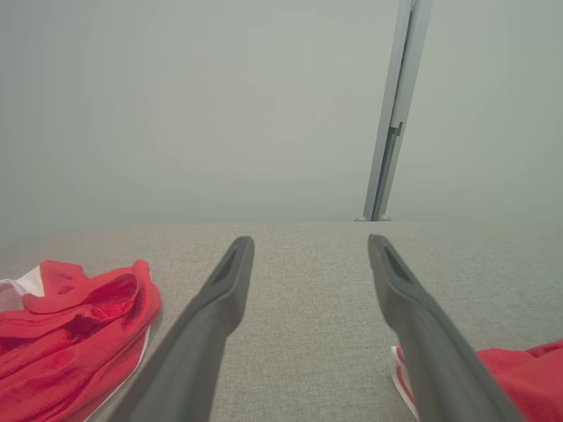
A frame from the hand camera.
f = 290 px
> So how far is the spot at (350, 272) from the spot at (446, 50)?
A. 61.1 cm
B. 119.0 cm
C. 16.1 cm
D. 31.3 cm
A.
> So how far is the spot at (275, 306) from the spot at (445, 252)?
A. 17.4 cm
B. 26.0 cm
B.
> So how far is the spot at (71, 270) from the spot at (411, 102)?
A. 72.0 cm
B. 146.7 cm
A.
